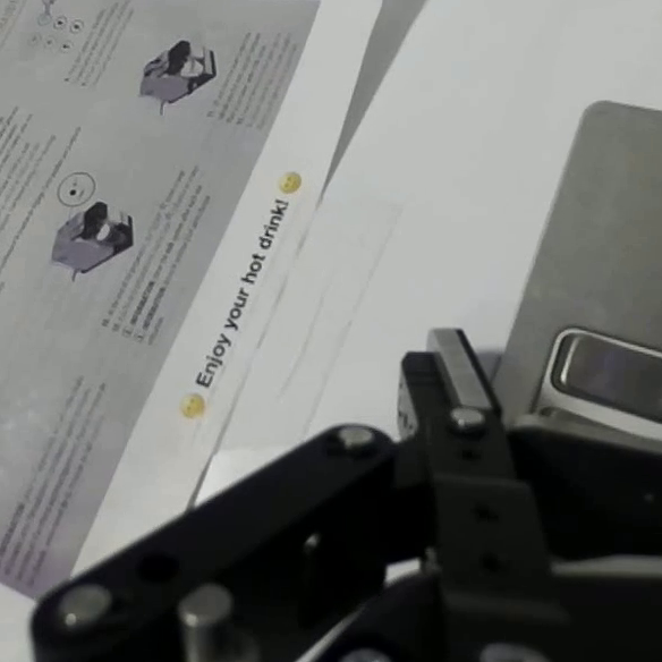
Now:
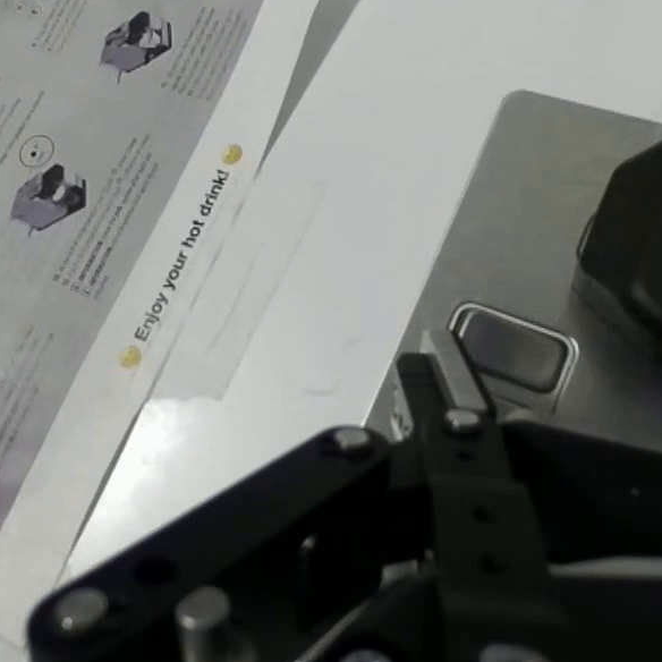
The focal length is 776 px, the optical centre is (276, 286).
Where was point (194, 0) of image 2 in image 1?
[237, 26]
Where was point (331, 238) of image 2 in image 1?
[408, 267]
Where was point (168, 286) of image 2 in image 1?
[229, 326]
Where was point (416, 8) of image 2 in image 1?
[478, 23]
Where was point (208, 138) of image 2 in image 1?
[262, 167]
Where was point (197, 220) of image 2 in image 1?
[257, 254]
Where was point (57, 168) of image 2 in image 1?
[99, 206]
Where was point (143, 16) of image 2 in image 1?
[183, 45]
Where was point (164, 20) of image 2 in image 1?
[207, 49]
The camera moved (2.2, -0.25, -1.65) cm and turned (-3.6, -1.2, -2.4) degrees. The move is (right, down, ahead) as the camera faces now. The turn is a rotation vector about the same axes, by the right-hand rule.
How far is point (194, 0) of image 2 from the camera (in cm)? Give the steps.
Match in image 1: (237, 26)
Lens distortion: small
Corrected for the turn = (237, 26) rotated by (3.6, 1.2, 2.4) degrees = (265, -30)
Disparity in x = 265 - 194 = 71 px
Pixels from centre = 265 - 276 = -11 px
Depth = (focal length * move right - pixels from centre * move ahead) / disparity = (776 * 2.2 - (-11) * (-1.65)) / 71 = (1707.2 - 18.15) / 71 = 1689.05 / 71 = 23.8 cm
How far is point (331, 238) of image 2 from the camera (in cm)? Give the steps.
Match in image 1: (408, 267)
Lens distortion: small
Corrected for the turn = (408, 267) rotated by (3.6, 1.2, 2.4) degrees = (427, 224)
Disparity in x = 427 - 331 = 96 px
Pixels from centre = 427 - 276 = 151 px
Depth = (focal length * move right - pixels from centre * move ahead) / disparity = (776 * 2.2 - 151 * (-1.65)) / 96 = (1707.2 - (-249.15)) / 96 = 1956.35 / 96 = 20.4 cm
